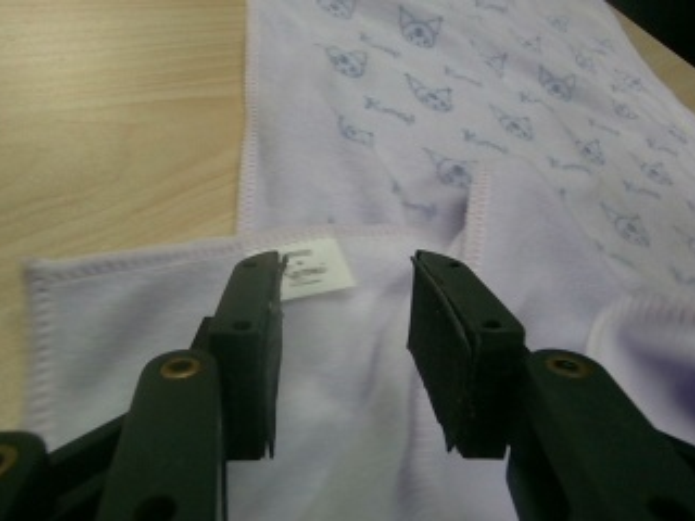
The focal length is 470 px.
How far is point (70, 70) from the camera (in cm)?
17.6
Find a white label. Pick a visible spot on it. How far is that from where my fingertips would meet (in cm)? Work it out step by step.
Where the fingertips would meet: at (342, 292), depth ≈ 11.4 cm
White label: at (313, 268), depth ≈ 16.1 cm
Ahead = object depth - fingertip depth = 16.1 - 11.4 = 4.7 cm
Right of the fingertips ≈ -0.6 cm
Down from the fingertips ≈ -0.5 cm
Straight-line distance = sqrt(ahead^2 + right^2 + down^2) = sqrt(4.7^2 + (-0.6)^2 + (-0.5)^2) = 4.8 cm
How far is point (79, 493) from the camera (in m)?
0.06
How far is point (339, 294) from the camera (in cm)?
15.8
